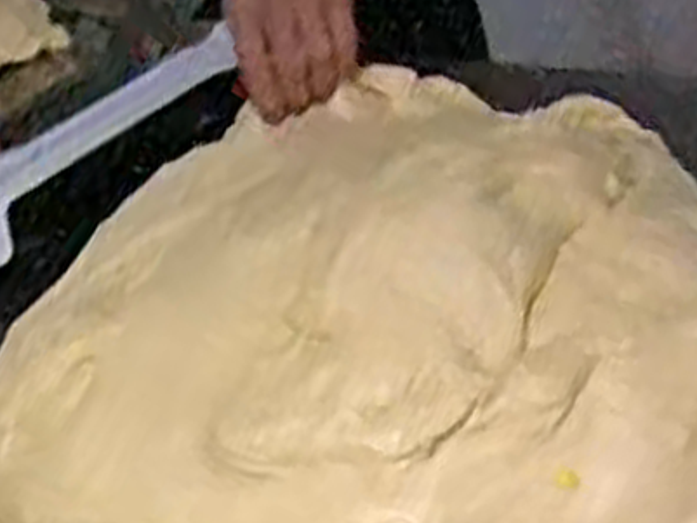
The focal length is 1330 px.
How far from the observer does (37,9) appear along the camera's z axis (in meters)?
1.17

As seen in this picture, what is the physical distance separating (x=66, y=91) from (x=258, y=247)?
49.0 cm

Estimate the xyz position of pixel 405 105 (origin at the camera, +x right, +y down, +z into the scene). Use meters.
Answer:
(0.038, -0.100, 0.867)

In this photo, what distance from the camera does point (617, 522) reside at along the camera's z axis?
1.817 feet

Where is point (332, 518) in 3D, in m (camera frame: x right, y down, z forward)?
(-0.006, 0.108, 0.566)

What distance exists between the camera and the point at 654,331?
0.60 metres

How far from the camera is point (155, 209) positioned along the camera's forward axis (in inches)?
30.35

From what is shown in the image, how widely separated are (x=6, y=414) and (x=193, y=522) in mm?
136

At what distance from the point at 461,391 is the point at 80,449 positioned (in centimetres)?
17.7

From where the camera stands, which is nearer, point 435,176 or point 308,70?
point 435,176

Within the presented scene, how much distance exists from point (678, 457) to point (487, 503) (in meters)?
0.09

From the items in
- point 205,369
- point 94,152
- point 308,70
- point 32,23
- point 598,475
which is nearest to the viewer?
point 598,475

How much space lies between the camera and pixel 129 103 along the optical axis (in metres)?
1.03

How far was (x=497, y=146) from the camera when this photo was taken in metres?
0.70

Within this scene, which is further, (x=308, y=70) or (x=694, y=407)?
(x=308, y=70)

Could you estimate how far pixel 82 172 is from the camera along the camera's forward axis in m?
0.99

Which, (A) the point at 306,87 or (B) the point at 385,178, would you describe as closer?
(B) the point at 385,178

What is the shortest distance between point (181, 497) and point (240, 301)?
11.5 centimetres

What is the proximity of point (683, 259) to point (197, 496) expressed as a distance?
0.26 metres

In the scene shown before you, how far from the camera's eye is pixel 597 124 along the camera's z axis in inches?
34.28

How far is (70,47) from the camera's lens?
3.777 feet

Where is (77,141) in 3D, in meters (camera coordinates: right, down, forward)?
(-0.189, -0.085, 1.015)

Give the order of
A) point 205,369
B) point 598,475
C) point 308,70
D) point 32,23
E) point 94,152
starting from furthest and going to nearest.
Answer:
point 32,23
point 94,152
point 308,70
point 205,369
point 598,475
